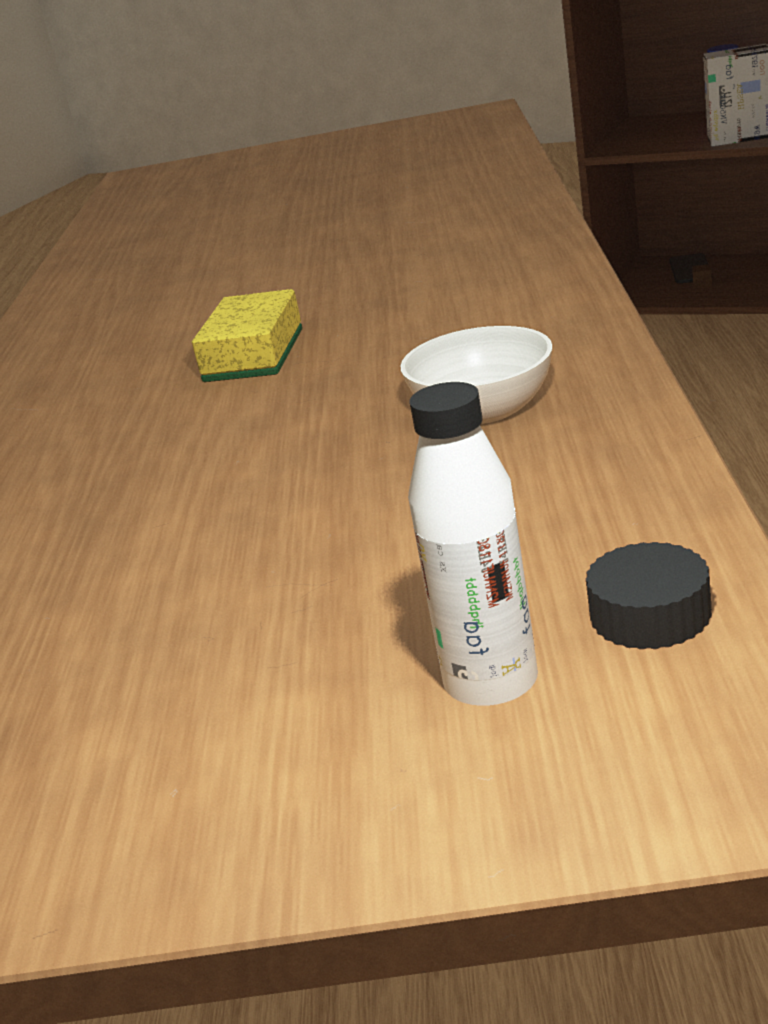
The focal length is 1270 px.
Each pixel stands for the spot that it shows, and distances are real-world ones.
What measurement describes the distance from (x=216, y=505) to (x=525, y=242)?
1.673 ft

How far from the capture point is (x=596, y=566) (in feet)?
2.089

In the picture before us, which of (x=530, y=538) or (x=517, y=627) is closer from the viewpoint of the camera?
(x=517, y=627)

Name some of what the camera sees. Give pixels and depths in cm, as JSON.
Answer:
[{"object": "bottle", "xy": [469, 550], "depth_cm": 55.3}, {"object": "bowl", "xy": [484, 364], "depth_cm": 91.0}]

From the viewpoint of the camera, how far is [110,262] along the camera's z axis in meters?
1.394

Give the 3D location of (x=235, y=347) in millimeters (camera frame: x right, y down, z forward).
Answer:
(-118, -130, 1003)

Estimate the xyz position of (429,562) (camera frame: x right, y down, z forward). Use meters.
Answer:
(0.020, 0.023, 0.566)

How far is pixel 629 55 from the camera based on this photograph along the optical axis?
2711 millimetres

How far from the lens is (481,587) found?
0.562 meters

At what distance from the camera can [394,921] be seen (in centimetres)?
48.7

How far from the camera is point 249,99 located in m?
4.467

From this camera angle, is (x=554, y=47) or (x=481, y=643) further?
(x=554, y=47)

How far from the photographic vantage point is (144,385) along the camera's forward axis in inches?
41.02

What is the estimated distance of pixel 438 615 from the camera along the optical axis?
0.580m

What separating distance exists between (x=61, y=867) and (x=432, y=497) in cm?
22.6

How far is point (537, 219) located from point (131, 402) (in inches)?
18.67

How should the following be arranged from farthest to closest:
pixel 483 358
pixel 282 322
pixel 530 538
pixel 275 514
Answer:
pixel 282 322 → pixel 483 358 → pixel 275 514 → pixel 530 538

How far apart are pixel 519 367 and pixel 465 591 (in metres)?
0.365
